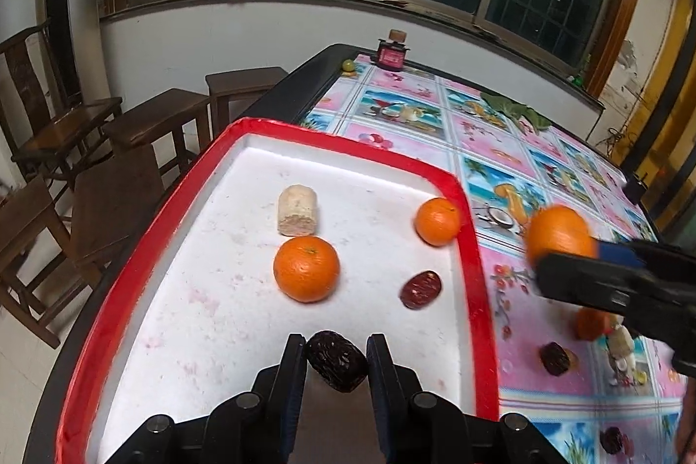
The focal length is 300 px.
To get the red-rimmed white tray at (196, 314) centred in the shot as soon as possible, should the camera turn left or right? left
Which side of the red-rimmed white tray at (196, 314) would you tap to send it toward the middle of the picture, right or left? left
